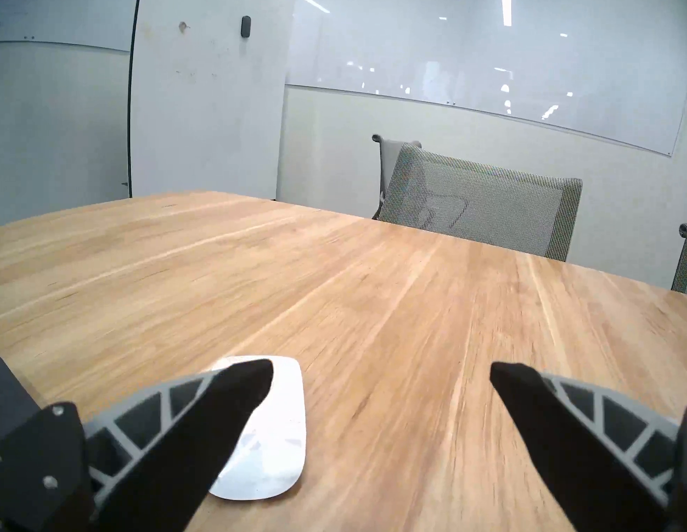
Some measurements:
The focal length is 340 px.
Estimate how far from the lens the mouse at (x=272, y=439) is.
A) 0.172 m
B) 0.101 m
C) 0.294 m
A
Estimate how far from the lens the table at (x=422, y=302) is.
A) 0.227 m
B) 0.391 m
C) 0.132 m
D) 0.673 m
B
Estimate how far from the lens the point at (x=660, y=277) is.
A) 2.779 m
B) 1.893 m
B
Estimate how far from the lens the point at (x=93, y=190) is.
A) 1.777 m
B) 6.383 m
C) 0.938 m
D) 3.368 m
A
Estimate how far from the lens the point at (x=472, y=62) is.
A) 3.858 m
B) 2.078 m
B
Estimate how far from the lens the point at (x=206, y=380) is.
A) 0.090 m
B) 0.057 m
A
